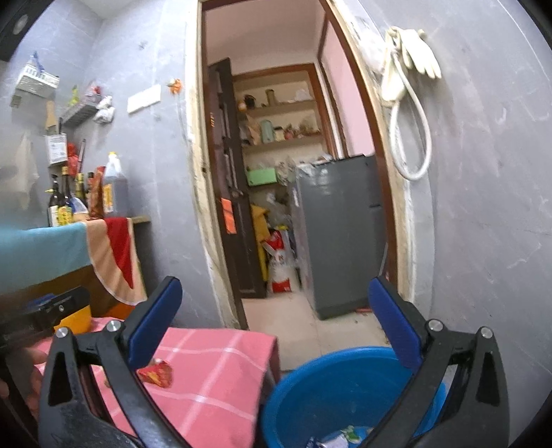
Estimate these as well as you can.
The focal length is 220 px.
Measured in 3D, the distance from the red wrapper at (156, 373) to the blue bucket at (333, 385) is 13 inches.
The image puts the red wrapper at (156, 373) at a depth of 8 inches.
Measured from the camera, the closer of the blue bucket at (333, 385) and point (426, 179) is the blue bucket at (333, 385).
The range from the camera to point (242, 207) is 60 inches.
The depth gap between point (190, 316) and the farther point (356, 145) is 27 inches.
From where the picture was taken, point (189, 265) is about 29 inches away.
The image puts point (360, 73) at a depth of 27 inches.
